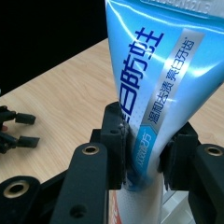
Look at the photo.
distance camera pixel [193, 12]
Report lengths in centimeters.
7.1 cm.
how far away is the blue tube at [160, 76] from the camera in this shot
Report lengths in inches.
2.8 in.
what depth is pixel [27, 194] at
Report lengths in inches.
2.3 in.
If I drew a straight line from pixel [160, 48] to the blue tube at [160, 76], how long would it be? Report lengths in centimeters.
1.0 cm.
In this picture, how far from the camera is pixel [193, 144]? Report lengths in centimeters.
7.6 cm.
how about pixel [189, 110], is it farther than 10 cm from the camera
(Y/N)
N.
